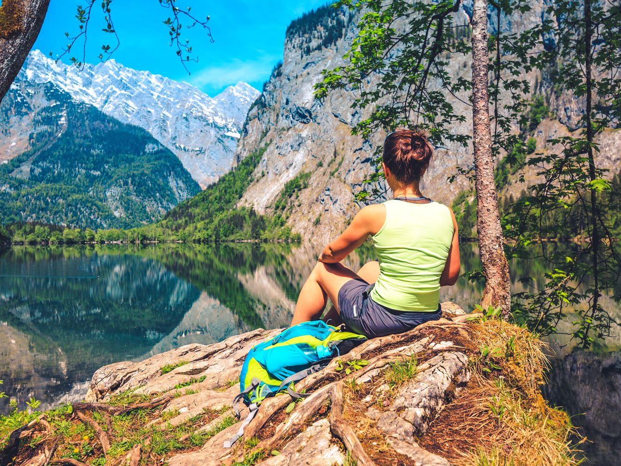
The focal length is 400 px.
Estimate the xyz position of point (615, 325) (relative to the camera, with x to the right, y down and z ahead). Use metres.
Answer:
(17.67, 5.34, 23.27)

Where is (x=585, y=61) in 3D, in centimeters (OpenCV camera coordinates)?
(536, -334, 782)

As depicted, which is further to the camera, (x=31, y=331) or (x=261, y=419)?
(x=31, y=331)

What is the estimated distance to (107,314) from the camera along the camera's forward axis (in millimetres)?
38109

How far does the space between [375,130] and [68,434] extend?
728 centimetres

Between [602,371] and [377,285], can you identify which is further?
[602,371]

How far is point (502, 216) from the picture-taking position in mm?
8368

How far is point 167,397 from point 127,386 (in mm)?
4642

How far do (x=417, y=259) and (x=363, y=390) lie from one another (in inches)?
59.7

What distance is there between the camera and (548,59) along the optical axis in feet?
27.8

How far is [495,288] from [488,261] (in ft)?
1.29

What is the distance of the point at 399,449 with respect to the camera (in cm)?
306

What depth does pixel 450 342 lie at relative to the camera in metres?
4.45

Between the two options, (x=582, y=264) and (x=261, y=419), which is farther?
(x=582, y=264)

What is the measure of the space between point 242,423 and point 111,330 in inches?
1307

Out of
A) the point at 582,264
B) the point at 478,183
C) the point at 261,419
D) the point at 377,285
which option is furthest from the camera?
the point at 582,264

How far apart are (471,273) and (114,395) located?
7947 mm

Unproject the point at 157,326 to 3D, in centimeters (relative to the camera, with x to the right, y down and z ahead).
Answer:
(-1339, 815, 3503)

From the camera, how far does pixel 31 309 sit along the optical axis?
38.2 m

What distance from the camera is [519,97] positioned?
26.7 ft

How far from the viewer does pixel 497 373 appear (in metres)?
4.21

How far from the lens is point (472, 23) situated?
6.22 meters

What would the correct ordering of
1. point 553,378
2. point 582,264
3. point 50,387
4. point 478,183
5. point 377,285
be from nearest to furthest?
point 377,285, point 478,183, point 582,264, point 553,378, point 50,387
